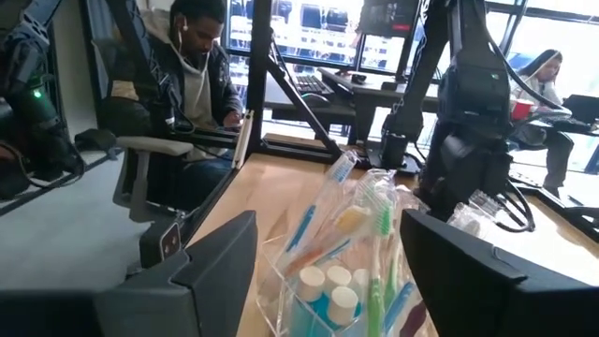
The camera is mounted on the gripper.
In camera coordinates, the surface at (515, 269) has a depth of 6.3 cm.
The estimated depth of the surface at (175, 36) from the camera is 106.1 cm.
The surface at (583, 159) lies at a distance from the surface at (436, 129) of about 390.4 cm.
